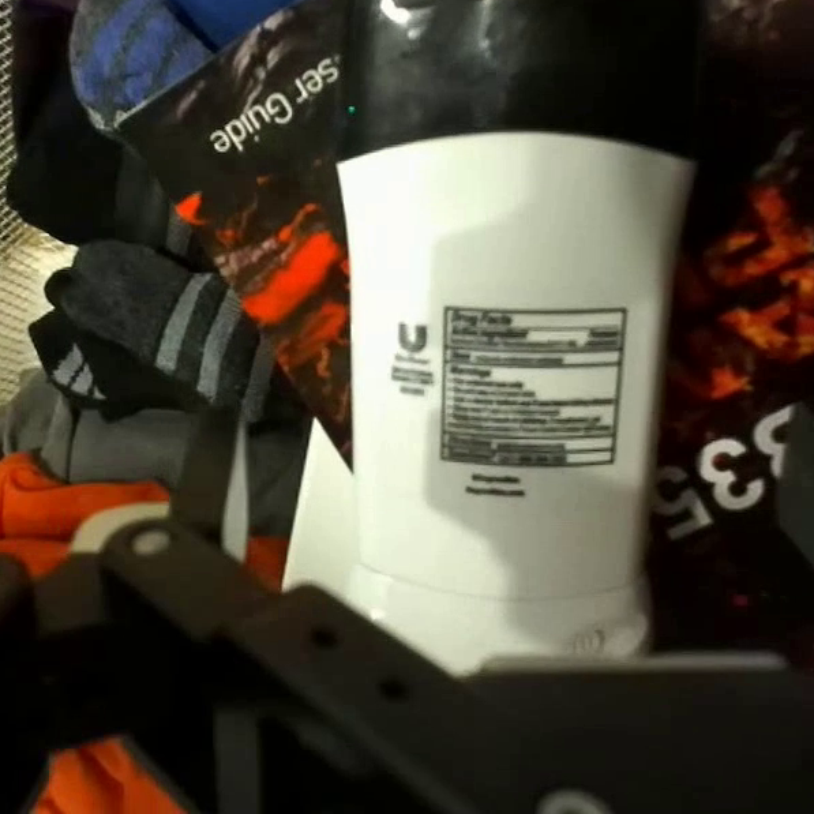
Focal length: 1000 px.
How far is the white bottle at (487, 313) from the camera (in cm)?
19.6
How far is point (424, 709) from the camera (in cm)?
8.2
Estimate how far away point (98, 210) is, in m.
0.396
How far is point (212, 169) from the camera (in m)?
0.216
